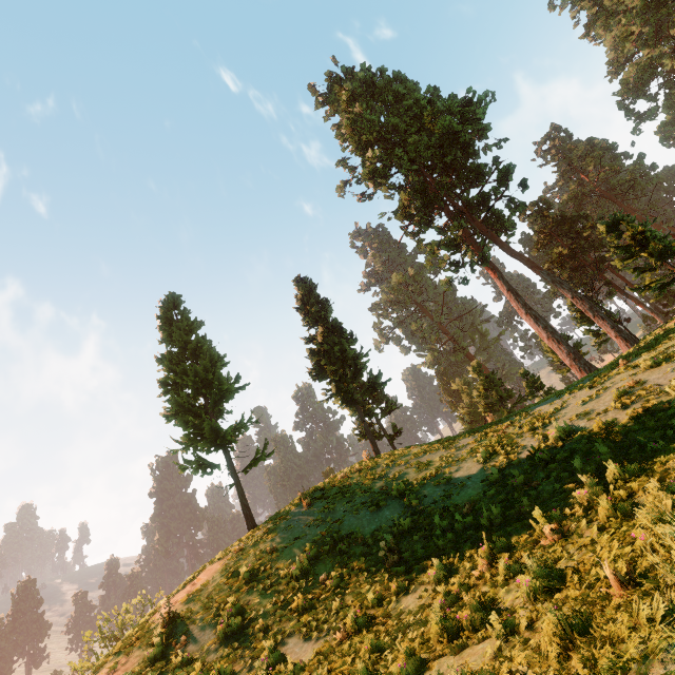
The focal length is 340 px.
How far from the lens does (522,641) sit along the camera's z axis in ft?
12.3

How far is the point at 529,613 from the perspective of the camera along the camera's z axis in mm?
4238

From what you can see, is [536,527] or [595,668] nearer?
[595,668]

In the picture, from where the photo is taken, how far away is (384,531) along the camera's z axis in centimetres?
1174

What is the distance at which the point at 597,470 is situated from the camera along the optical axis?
7.54 metres

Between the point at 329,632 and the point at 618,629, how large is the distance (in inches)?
299

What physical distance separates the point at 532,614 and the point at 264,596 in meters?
9.39

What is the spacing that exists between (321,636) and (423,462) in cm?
851

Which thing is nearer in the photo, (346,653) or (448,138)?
(346,653)

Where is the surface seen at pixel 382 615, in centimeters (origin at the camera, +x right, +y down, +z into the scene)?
(100, 621, 755)

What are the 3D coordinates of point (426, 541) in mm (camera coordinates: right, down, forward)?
(2626, 6014, 9945)

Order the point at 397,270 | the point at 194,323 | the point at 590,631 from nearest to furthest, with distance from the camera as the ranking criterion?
the point at 590,631, the point at 194,323, the point at 397,270

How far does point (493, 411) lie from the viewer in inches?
1367

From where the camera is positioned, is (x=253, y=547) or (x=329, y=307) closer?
(x=253, y=547)

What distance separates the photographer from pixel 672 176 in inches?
2606

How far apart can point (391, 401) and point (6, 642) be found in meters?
113

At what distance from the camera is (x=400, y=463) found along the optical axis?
16.4 meters

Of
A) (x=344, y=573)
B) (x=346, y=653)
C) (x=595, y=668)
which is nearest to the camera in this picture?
(x=595, y=668)

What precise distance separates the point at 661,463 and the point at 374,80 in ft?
134

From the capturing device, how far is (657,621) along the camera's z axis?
2.46 metres

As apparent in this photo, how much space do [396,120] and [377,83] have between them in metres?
7.04

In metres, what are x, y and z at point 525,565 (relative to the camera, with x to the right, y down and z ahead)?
(3.32, 4.03, 5.95)

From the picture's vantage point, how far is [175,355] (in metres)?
21.1
